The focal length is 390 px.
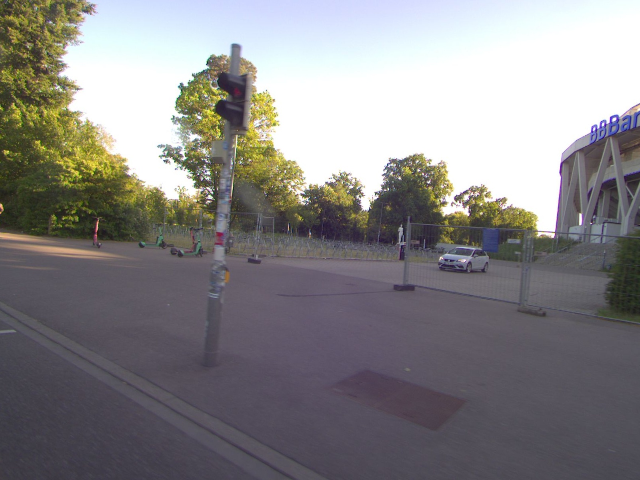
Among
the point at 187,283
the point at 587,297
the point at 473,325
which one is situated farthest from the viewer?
the point at 587,297

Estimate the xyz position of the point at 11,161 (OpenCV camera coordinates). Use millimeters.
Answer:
(-17280, -4227, 23368)

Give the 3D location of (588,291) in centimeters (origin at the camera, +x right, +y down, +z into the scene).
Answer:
(1211, 222, 1704)

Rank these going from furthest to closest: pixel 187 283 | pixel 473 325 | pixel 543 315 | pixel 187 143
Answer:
pixel 187 143
pixel 187 283
pixel 543 315
pixel 473 325

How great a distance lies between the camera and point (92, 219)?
21.0 m

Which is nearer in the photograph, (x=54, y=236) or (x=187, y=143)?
(x=54, y=236)

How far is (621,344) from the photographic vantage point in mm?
6984

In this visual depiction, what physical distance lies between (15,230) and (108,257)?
473 inches

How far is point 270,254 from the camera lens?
23559mm

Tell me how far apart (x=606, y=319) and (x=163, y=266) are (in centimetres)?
1271

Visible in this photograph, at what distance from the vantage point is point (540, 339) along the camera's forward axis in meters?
6.91

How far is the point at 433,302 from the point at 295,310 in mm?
4107

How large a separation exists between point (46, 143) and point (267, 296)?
2145 centimetres

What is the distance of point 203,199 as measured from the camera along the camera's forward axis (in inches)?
1948

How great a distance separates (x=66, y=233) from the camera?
20354mm

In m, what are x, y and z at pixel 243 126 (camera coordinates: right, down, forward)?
(-0.77, -1.11, 4.10)

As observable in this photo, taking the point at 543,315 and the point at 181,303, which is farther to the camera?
the point at 543,315

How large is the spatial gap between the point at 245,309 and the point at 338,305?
2.15m

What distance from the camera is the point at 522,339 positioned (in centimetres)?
689

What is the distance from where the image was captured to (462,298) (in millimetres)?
11445

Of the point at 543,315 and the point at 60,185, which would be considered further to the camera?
the point at 60,185

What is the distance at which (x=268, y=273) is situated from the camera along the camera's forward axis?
1391cm

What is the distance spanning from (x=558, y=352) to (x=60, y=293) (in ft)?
29.9
